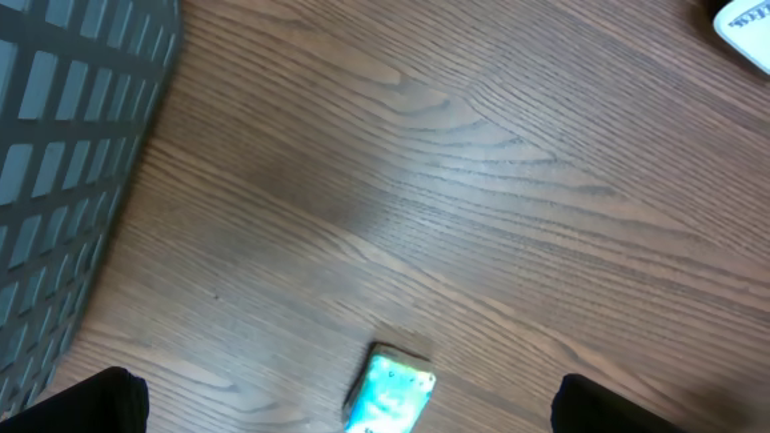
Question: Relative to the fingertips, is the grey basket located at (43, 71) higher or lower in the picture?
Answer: higher

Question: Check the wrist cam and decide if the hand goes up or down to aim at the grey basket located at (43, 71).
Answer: up

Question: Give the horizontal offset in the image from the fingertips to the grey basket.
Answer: left 11.2cm

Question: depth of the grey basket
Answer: 15.9cm

